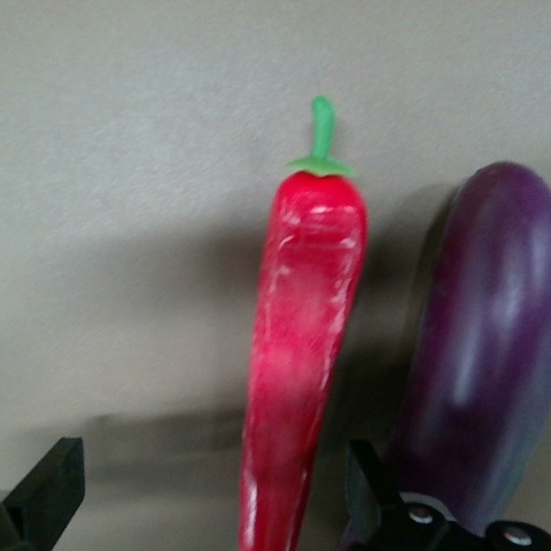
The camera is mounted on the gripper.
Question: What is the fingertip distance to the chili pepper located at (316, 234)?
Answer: 0.09 meters

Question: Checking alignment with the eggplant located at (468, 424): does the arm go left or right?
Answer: Right

